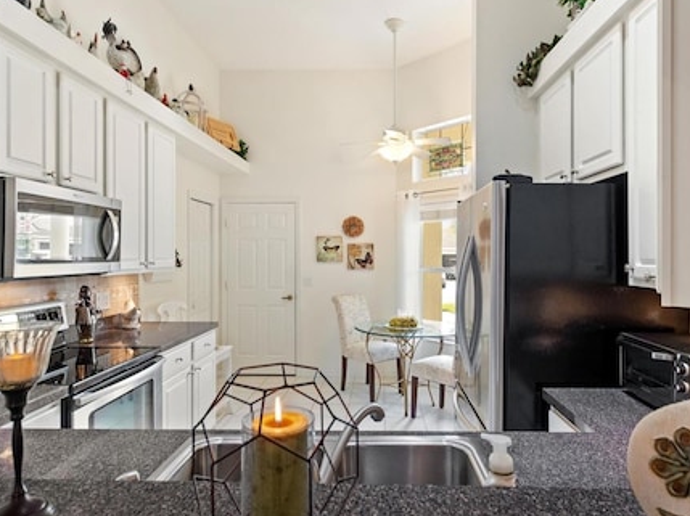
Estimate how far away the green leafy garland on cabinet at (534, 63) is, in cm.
272.3
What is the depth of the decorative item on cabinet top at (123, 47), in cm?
287.7
